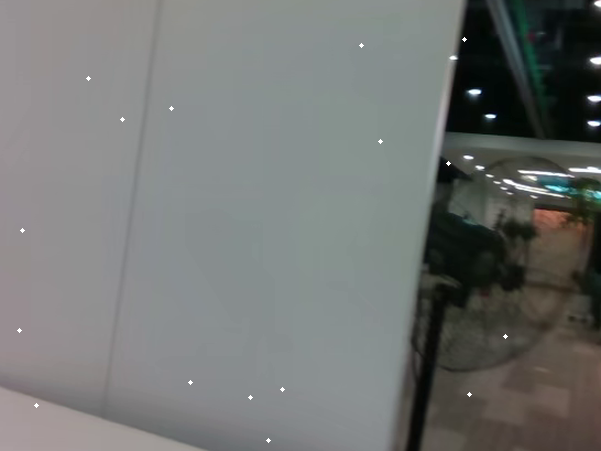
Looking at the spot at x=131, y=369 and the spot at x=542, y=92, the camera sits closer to the spot at x=131, y=369.
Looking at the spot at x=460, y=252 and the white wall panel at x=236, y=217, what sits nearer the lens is the white wall panel at x=236, y=217.
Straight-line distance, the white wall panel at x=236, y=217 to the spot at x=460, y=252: 34.9 in.
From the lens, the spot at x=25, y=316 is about 37.4 in away.
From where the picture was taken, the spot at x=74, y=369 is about 36.3 in away.
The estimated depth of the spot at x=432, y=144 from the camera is 30.0 in.
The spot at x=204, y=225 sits 33.9 in from the camera.
